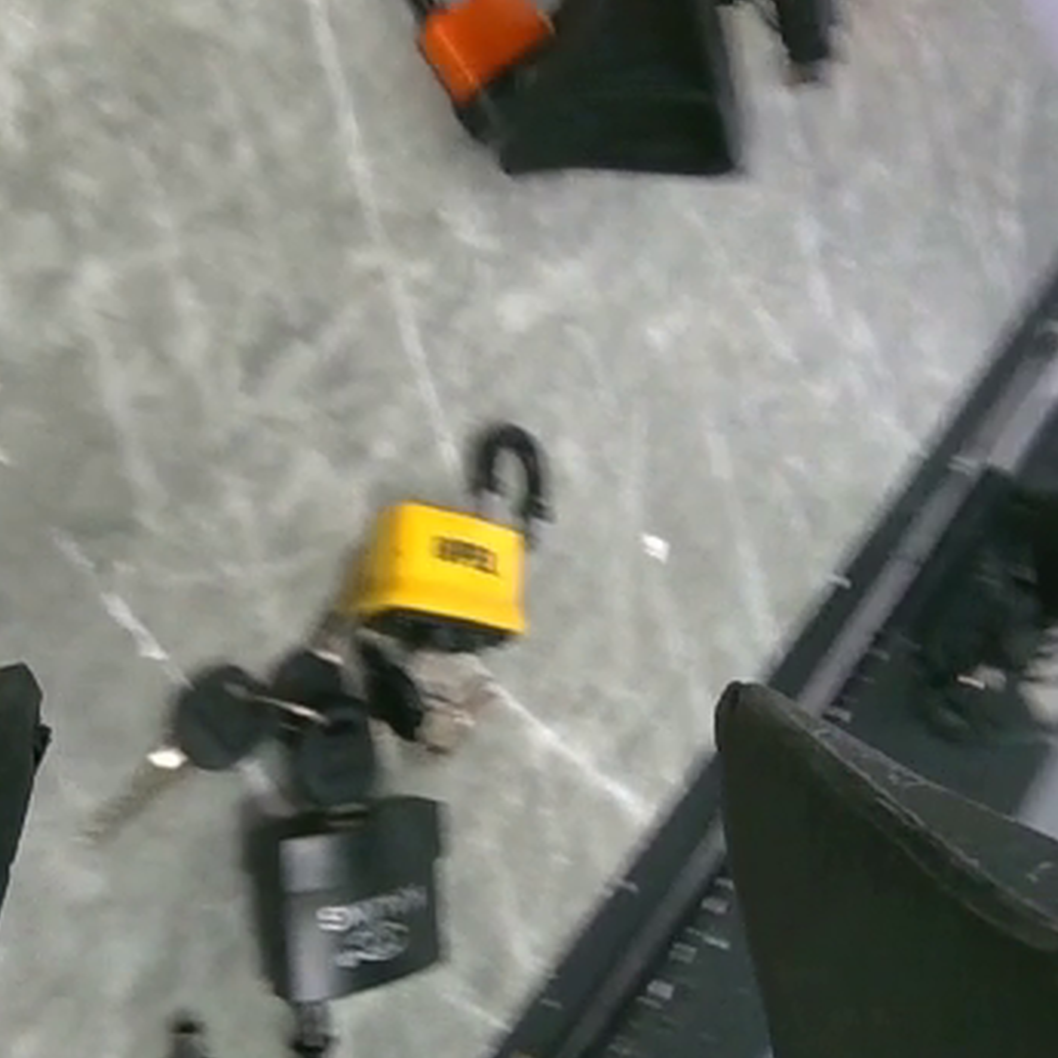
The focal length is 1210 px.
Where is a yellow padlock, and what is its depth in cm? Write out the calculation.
Position in the image: (437, 584)
Edge pixels: (385, 510), (524, 557)
Size in the image = sqrt((524 - 385)^2 + (557 - 510)^2) = 147 px
Physical size: about 4.7 cm
Depth = focal length * physical size / size in the image = 1210 * 4.7 / 147 = 38.7 cm
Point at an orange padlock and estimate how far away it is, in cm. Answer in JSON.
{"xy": [476, 35], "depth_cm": 39.7}
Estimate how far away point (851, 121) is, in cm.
54.3
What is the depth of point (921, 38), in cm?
58.4
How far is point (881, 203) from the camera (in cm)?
54.9
